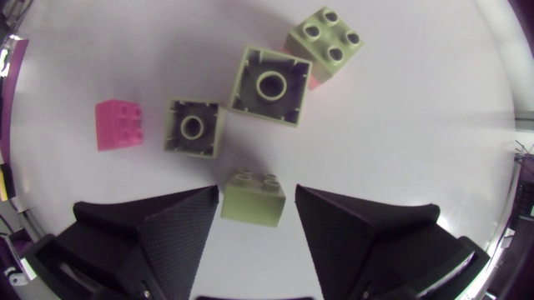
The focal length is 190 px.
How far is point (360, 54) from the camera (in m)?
0.120
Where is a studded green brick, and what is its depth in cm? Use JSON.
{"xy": [325, 42], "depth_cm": 8.2}
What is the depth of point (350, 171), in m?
0.125
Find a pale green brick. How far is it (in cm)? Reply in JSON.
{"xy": [253, 199], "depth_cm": 9.3}
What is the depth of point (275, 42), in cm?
11.9
